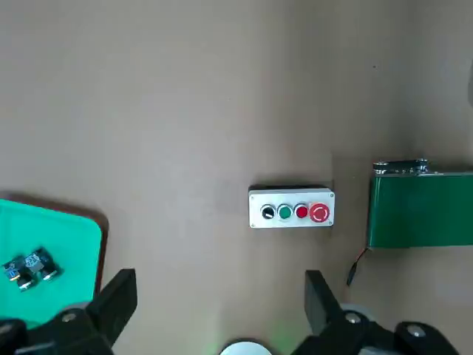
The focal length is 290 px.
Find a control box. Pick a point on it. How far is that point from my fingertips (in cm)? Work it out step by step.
Where the fingertips would meet: at (222, 274), depth ≈ 15.6 cm
Control box: at (281, 207), depth ≈ 56.5 cm
Ahead = object depth - fingertip depth = 56.5 - 15.6 = 40.9 cm
Right of the fingertips ≈ 9.5 cm
Down from the fingertips ≈ 0.0 cm
Straight-line distance = sqrt(ahead^2 + right^2 + down^2) = sqrt(40.9^2 + 9.5^2 + 0.0^2) = 42.0 cm
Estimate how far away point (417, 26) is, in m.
0.561
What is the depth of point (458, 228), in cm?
58.5
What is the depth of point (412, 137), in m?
0.608
